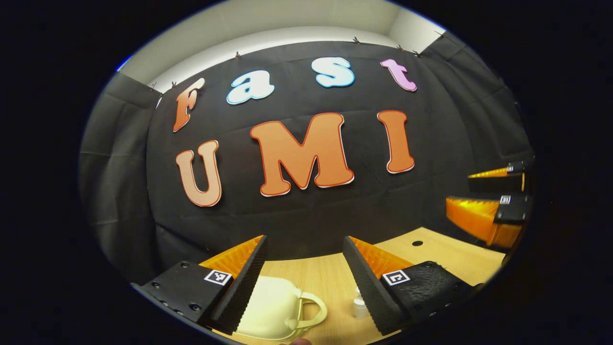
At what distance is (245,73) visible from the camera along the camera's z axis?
1.948 feet

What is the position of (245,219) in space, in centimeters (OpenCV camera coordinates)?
(-27.1, 22.4, 62.1)

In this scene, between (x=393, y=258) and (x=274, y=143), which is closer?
(x=393, y=258)

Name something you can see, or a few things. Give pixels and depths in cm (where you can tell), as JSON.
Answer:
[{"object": "bench", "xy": [326, 282], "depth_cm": 44.3}, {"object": "small white bottle", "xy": [359, 306]}, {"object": "cream suitcase", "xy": [268, 306]}]

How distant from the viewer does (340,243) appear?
25.65 inches

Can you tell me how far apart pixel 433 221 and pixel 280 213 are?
85.7 cm

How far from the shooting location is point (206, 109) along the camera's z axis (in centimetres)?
59.7

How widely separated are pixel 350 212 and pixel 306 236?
0.758 feet

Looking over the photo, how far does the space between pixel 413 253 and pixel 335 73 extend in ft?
3.321

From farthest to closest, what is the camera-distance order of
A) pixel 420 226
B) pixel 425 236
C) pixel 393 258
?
pixel 420 226
pixel 425 236
pixel 393 258

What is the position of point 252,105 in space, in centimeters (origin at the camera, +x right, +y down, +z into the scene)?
(-24.3, -35.9, 59.4)

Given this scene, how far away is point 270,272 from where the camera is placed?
0.563 meters

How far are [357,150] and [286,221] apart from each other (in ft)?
1.492

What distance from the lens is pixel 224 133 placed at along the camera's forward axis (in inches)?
23.46

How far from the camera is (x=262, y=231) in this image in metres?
0.633

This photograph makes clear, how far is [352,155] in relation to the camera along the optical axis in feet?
1.994

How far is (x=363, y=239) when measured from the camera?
25.61 inches

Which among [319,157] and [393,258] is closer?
[393,258]
